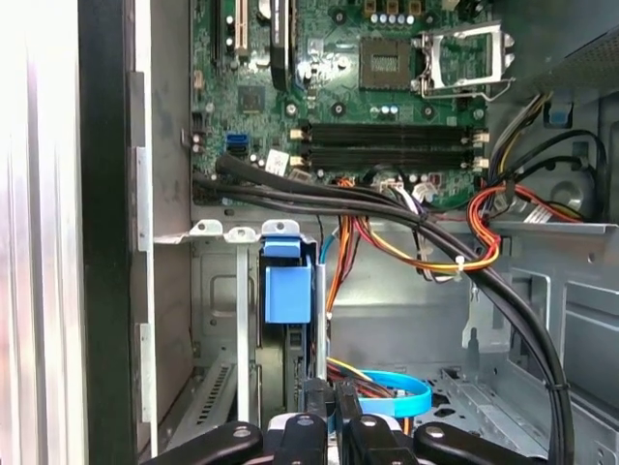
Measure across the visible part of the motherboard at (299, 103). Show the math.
Actual size ≈ 24.4 cm
Opposite edges: (191, 103), (485, 103)
Size in the image = 485 - 191 = 294 px
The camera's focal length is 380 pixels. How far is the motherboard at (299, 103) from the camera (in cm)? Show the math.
Distance from the camera = focal length * actual size / size in the image = 380 * 24.4 / 294 = 31.5 cm
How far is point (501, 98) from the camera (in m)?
0.32
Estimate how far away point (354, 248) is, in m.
0.34
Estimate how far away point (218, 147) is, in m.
0.31
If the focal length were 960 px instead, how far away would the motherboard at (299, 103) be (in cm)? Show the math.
Distance from the camera = focal length * actual size / size in the image = 960 * 24.4 / 294 = 79.7 cm
